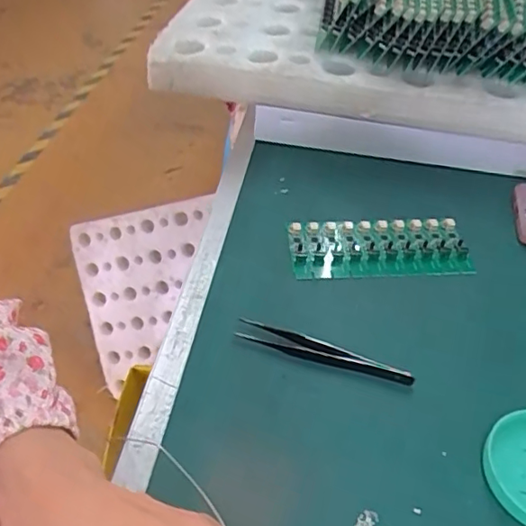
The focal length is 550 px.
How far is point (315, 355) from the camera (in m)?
0.34
